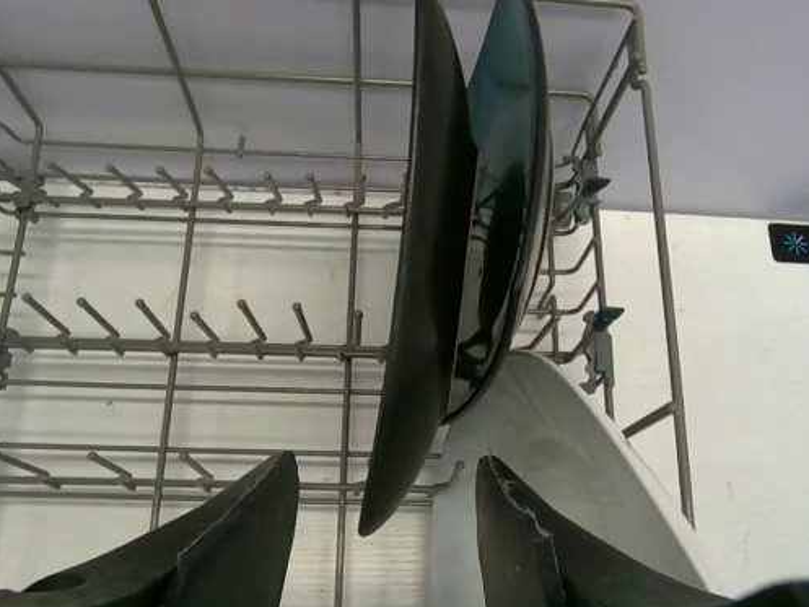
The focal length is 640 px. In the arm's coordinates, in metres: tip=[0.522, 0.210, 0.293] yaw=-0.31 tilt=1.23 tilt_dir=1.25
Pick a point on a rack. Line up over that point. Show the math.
Rack: pixel (5, 228)
Where the gripper would land: (387, 520)
Error right in the image: about -0.269 m
Error up in the image: about 0.223 m
Image right, in the arm's axes = (cos(yaw), sin(yaw)) = (cos(-0.31), sin(-0.31)) = (0.952, -0.305)
Image up, in the arm's axes = (-sin(yaw), cos(yaw)) = (0.305, 0.952)
Move = error right * image right + error up * image up = -0.269 * (0.952, -0.305) + 0.223 * (0.305, 0.952) = (-0.188, 0.294) m
New position = tip + move = (0.522, 0.210) + (-0.188, 0.294) = (0.334, 0.504) m
Distance to move = sqrt((-0.188)^2 + 0.294^2) = 0.349 m
Lined up to begin with (within 0.02 m)? 0.349 >= 0.02, so no
